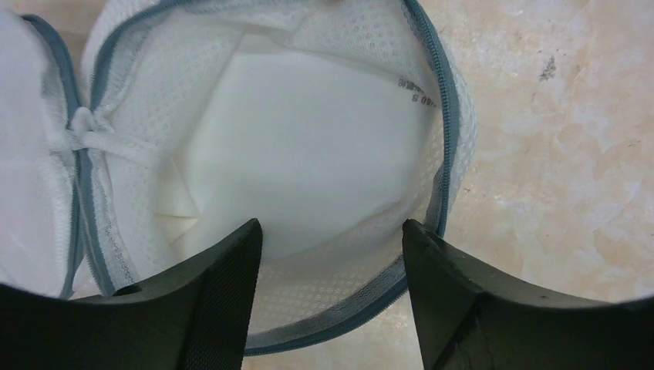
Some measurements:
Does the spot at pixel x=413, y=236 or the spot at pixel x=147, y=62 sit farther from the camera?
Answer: spot at pixel x=147, y=62
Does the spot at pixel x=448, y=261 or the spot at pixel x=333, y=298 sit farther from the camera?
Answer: spot at pixel x=333, y=298
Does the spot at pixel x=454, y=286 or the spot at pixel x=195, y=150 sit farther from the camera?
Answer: spot at pixel x=195, y=150
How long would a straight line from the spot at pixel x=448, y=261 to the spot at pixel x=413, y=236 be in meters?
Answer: 0.033
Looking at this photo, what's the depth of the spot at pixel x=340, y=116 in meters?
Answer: 0.165
